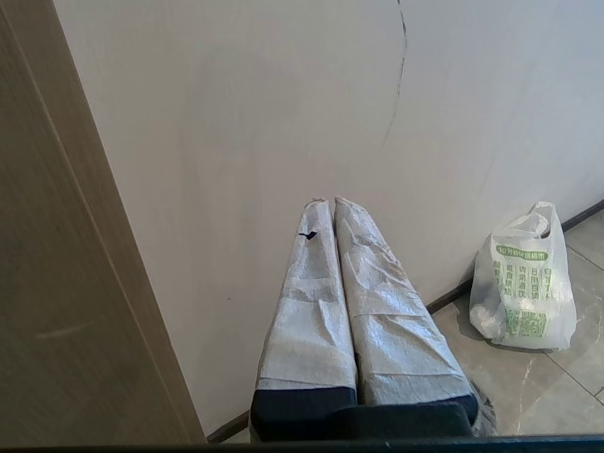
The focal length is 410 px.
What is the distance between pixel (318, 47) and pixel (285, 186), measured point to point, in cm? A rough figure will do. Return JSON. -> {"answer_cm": 16}
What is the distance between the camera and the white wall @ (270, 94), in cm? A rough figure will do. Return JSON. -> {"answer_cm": 42}
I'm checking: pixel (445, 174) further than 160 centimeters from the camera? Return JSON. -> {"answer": false}
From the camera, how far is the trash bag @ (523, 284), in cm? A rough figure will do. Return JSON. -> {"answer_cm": 98}
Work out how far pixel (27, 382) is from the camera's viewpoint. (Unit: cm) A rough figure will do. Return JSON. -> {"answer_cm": 24}
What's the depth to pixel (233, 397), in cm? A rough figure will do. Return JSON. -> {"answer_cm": 77}
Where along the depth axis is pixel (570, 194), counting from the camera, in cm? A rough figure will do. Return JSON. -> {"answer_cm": 116}
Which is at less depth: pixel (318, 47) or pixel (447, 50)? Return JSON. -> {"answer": "pixel (318, 47)"}
